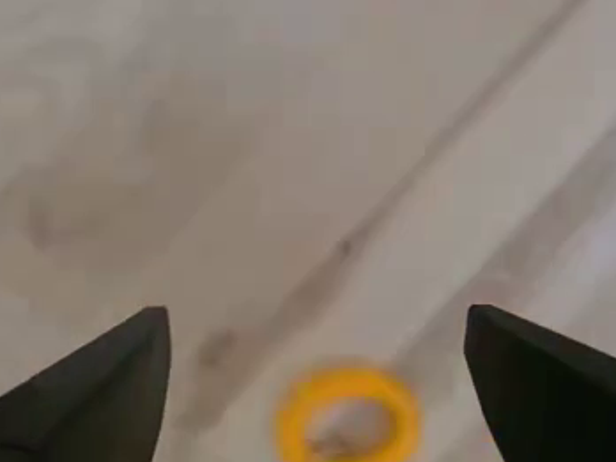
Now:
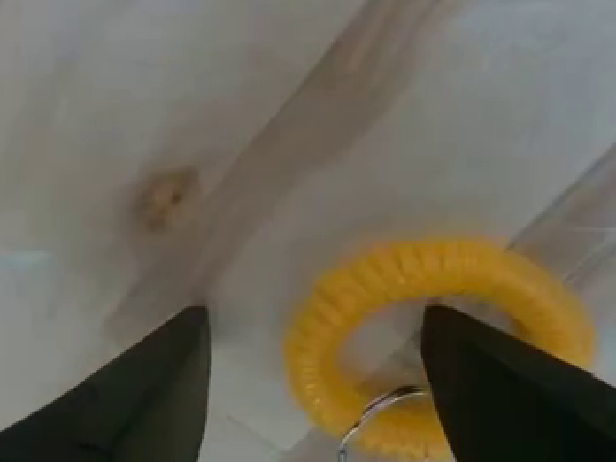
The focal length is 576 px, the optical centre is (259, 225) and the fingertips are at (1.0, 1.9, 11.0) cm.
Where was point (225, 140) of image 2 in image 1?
[251, 318]
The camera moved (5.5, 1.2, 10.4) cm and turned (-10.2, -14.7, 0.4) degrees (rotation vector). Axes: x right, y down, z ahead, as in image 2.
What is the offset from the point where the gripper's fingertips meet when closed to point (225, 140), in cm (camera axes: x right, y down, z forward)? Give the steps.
Match in image 1: (251, 318)
Lens distortion: small
Corrected for the turn = (251, 318) rotated by (10.2, 14.7, -0.4) degrees = (401, 215)
Disparity in x = 401 - 225 = 176 px
Pixels from centre = 401 - 259 = 142 px
Depth = (focal length × move right - pixels from centre × move ahead) / disparity = (576 × 5.5 - 142 × 10.4) / 176 = (3168 - 1476.8) / 176 = 1691.2 / 176 = 9.6 cm
Right of the camera = (x - centre x) × depth / focal length = (225 - 259) × 9.6 / 576 = -0.6 cm
Down from the camera = (y - centre y) × depth / focal length = (140 - 225) × 9.6 / 576 = -1.4 cm
From the fingertips = (right, down, depth) - fingertips = (-0.6, -1.4, 9.6) - (1.0, 1.9, 11.0) = (-1.6, -3.3, -1.4) cm
Would the fingertips close on that exact spot? no
